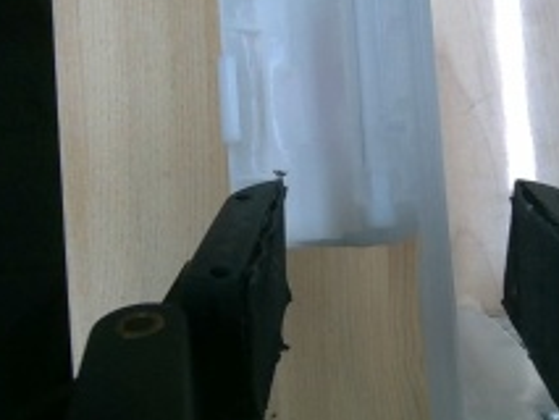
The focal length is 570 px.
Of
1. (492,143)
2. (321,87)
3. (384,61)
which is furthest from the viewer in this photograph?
(492,143)

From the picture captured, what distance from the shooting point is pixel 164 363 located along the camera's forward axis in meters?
0.07

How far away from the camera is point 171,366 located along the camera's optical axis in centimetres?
6.5

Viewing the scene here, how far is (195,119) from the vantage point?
19.1cm

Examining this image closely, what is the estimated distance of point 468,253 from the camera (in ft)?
0.57

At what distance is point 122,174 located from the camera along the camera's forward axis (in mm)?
196

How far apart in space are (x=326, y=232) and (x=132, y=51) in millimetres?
131

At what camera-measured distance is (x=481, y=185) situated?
0.572 ft

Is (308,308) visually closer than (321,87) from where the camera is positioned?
No

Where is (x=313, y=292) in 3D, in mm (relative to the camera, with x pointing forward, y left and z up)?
(184, -12, -26)

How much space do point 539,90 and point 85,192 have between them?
15.1 centimetres

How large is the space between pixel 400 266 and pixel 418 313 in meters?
0.02

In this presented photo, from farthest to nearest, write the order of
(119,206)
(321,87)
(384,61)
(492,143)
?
(119,206) → (492,143) → (321,87) → (384,61)

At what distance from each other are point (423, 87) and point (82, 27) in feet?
0.49

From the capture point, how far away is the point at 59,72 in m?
0.20

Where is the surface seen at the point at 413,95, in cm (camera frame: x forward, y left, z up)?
(8.4, -2.0, 1.7)

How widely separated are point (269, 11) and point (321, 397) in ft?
0.39

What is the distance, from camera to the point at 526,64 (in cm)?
17.1

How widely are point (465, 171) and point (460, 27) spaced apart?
0.05 m

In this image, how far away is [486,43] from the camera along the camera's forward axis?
0.570 feet

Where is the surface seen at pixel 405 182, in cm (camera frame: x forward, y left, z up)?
(8.5, -1.9, 0.4)

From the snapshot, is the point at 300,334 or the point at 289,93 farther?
the point at 300,334

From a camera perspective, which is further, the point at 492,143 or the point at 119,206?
the point at 119,206
